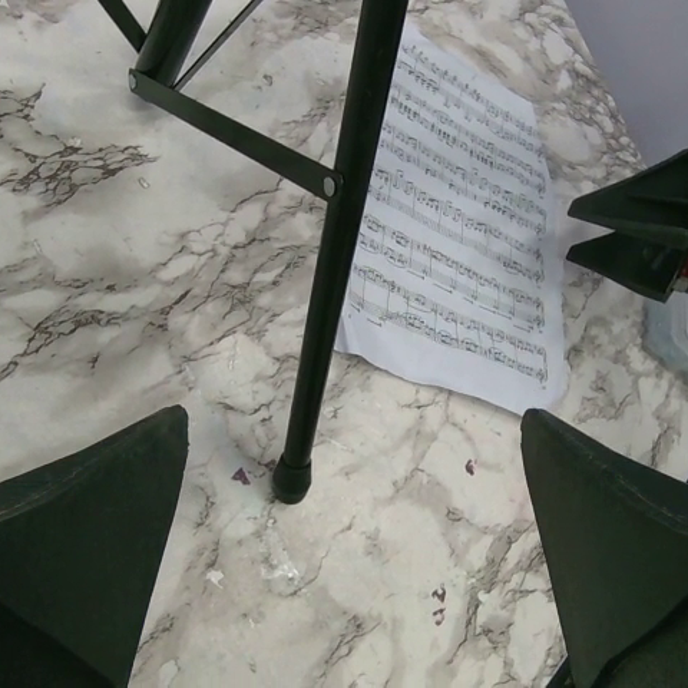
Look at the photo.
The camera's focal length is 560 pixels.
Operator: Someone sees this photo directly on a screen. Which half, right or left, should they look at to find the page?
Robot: right
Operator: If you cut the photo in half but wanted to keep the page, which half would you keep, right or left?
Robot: right
